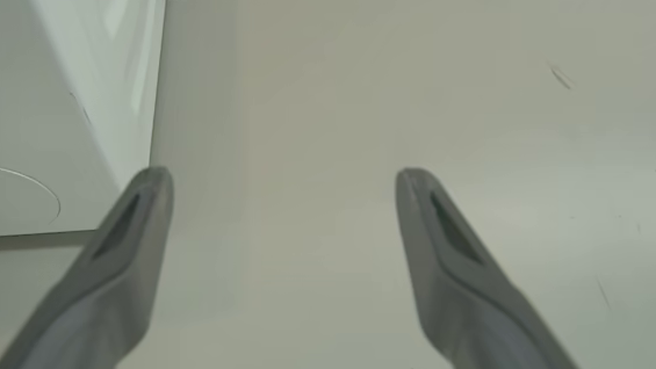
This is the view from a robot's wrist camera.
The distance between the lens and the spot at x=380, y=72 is 703 mm.
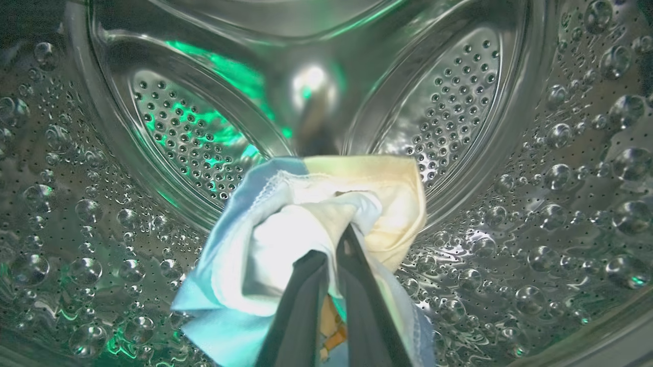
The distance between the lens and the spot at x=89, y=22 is 209 mm.
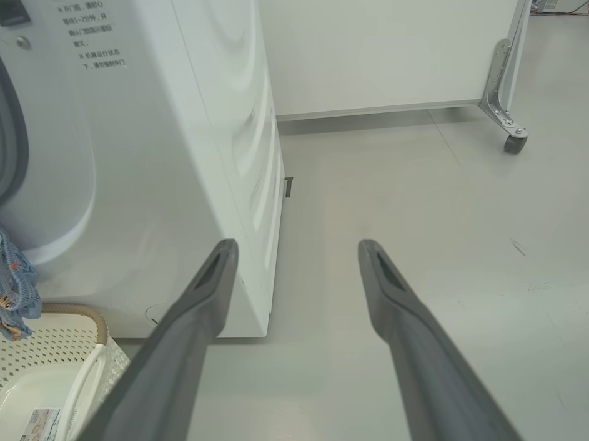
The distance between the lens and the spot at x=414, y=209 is 721 mm.
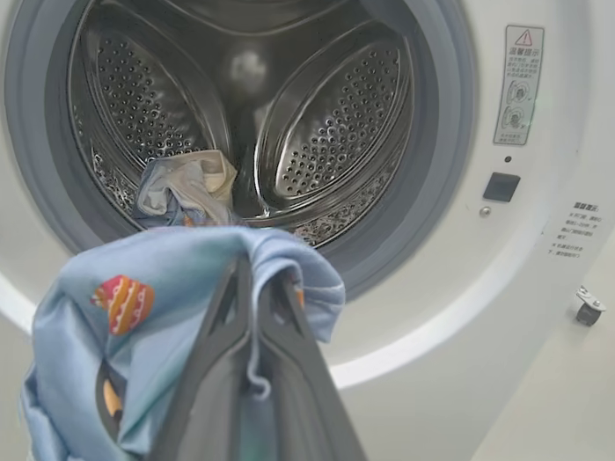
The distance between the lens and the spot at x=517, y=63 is 306 mm.
